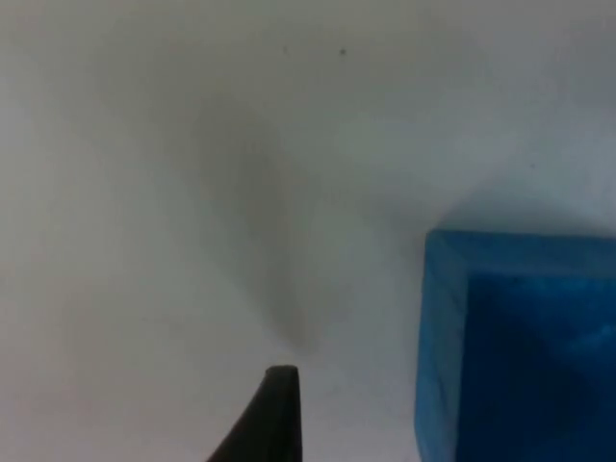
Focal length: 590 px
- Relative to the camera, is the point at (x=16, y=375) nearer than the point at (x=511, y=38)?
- Nope
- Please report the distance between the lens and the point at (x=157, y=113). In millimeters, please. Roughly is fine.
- 141 millimeters
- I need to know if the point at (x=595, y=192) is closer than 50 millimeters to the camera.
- Nope
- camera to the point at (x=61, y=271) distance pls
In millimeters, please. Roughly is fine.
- 148 millimeters
